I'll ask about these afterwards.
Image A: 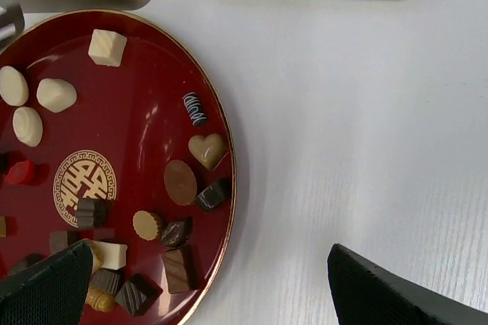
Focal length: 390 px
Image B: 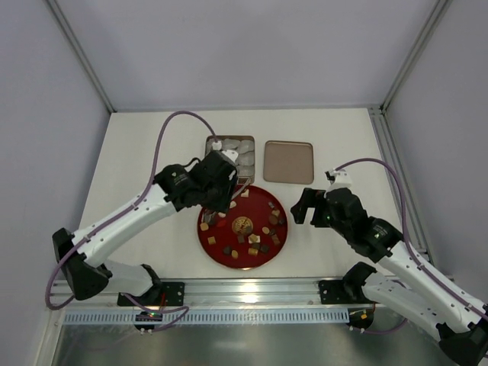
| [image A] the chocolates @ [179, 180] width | 1.0 in |
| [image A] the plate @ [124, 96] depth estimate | 13.3 in |
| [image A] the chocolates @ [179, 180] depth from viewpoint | 11.7 in |
